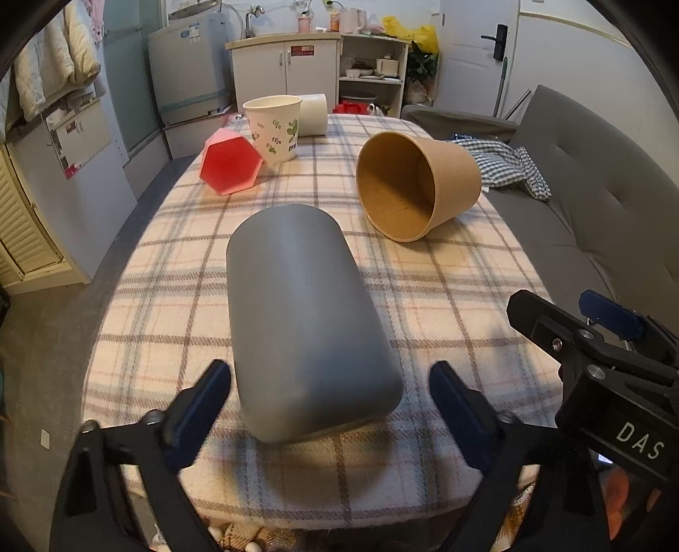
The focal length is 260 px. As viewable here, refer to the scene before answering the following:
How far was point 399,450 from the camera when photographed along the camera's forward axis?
116mm

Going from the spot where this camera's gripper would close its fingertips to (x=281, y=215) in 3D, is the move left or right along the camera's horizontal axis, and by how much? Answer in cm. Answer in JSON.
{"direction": "left", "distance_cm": 2.3}

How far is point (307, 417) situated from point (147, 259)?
210mm

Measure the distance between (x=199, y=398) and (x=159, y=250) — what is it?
0.18 meters

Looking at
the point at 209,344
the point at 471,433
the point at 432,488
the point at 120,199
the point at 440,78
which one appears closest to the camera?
the point at 471,433

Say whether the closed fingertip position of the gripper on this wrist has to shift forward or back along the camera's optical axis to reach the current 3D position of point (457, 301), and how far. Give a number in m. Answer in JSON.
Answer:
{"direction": "forward", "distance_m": 0.044}

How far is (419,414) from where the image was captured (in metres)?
0.13

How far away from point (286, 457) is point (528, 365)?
170mm

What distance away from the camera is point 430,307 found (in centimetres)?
17.2

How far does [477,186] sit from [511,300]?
0.461 feet

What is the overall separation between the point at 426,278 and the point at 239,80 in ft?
6.17

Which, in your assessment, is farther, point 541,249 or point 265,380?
point 541,249

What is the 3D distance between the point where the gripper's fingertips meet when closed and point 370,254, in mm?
100

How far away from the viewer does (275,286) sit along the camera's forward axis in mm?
100

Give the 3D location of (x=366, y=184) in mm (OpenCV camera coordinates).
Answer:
(33, -95, 219)

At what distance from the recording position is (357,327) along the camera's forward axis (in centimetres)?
9.6

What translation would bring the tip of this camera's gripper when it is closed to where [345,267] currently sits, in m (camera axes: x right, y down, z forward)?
(0.007, -0.045, -0.016)

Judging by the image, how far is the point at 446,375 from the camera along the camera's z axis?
90 mm

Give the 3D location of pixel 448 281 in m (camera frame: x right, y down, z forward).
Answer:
(0.091, -0.007, 0.186)

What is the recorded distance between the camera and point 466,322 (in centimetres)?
16.4

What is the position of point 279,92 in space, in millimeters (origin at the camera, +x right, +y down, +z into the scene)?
(-336, -1334, 1368)

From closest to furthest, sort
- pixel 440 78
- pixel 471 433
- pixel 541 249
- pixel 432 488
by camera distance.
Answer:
pixel 471 433 → pixel 432 488 → pixel 541 249 → pixel 440 78

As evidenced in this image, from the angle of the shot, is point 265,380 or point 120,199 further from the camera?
point 120,199

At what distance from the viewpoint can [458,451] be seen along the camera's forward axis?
113mm

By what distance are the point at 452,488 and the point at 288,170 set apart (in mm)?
332

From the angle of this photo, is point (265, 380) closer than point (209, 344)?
Yes

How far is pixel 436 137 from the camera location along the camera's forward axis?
859 mm
